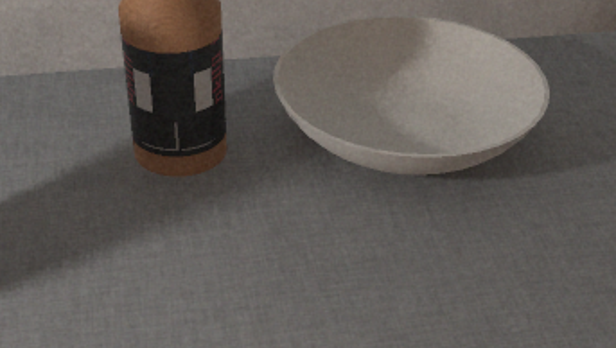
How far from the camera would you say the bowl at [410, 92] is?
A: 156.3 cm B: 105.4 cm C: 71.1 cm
C

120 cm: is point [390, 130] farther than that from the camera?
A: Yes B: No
B

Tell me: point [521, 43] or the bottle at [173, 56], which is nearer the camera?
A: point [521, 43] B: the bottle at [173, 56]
B

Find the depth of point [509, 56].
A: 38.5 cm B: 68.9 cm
B

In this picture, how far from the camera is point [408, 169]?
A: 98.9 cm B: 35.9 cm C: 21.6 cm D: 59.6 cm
D

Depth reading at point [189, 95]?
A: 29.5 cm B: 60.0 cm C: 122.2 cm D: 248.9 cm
B

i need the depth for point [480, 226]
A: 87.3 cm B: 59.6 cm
B

